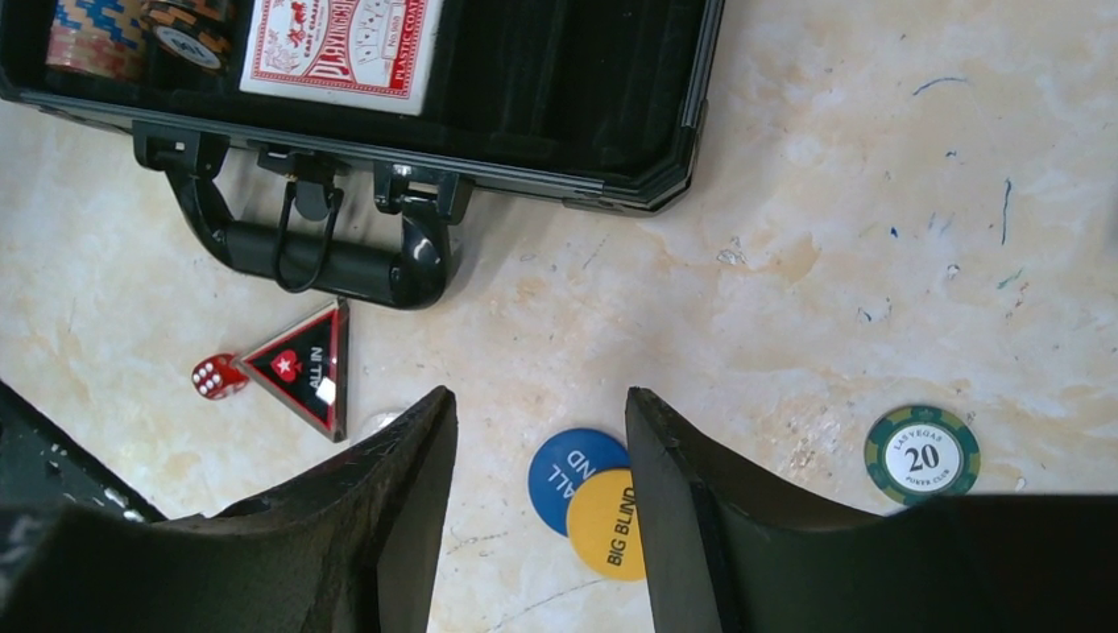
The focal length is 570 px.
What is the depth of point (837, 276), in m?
0.227
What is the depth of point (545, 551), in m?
0.256
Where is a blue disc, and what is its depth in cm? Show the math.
Location: (580, 454)
Opposite edges: (536, 509), (604, 434)
Size in pixels = sqrt((604 - 536)**2 + (509 - 434)**2) = 101 px
True size ~ 4.6 cm
Distance = focal length * true size / size in pixels = 570 * 4.6 / 101 = 26.0 cm
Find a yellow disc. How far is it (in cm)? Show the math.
Location: (603, 530)
Opposite edges: (595, 475), (610, 578)
Size in pixels = sqrt((610 - 595)**2 + (578 - 475)**2) = 104 px
True size ~ 4.4 cm
Distance = focal length * true size / size in pixels = 570 * 4.4 / 104 = 24.1 cm
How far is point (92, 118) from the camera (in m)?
0.262
